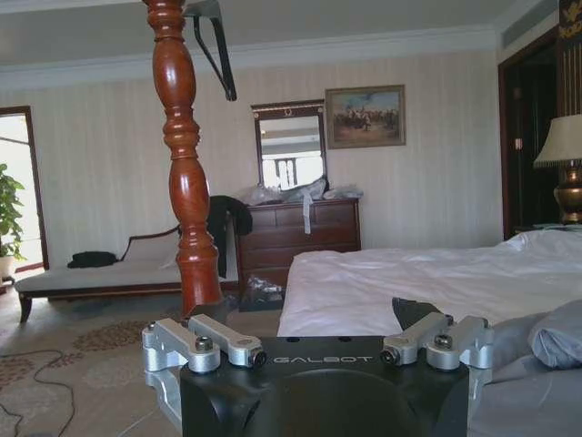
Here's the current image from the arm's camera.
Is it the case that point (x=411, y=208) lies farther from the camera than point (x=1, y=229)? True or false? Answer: False.
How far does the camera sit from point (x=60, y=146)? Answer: 383 cm.
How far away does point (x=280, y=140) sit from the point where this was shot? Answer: 371 cm.
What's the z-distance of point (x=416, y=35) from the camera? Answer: 366 cm.
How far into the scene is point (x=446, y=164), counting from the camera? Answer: 374 cm.
